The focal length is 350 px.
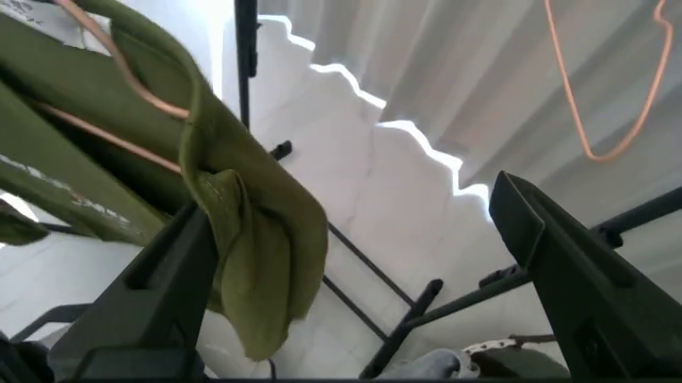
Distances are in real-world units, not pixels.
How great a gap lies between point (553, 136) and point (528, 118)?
98 millimetres

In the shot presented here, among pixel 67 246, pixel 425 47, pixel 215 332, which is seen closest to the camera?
pixel 215 332

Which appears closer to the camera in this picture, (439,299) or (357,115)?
(439,299)

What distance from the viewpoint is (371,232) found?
1.194m

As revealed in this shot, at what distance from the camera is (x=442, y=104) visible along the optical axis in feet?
4.211

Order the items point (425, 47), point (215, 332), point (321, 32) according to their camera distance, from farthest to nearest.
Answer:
point (321, 32) > point (425, 47) > point (215, 332)

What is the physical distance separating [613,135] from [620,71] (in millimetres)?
177

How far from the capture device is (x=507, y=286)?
1.932ft

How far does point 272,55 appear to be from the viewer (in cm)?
149.7

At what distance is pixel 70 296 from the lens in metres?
0.902

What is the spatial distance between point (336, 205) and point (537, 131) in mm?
683

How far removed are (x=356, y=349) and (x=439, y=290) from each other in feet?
1.134

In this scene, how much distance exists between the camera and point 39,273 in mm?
910

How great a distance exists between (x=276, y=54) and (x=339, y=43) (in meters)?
0.288

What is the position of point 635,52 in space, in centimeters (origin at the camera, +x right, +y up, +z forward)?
(69.1, 32.3, 79.1)

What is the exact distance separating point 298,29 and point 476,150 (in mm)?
942

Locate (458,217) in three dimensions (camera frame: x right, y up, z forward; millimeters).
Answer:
(452, -100, 1301)

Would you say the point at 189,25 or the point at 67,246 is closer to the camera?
the point at 67,246

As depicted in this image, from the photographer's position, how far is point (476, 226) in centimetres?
130.0

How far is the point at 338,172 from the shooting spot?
4.203 ft

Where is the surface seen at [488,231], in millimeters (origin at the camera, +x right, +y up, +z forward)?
(565, -153, 1298)

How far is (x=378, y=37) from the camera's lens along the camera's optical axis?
4.188 ft
